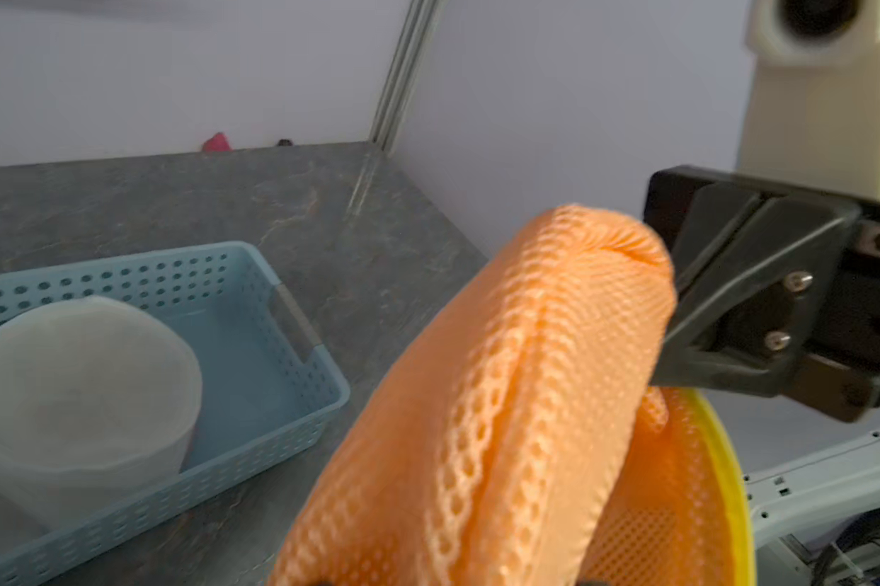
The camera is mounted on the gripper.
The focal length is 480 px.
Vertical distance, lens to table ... 444 mm
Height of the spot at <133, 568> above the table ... 0 mm
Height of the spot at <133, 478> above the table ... 43 mm
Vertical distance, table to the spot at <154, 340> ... 50 mm
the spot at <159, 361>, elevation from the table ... 44 mm
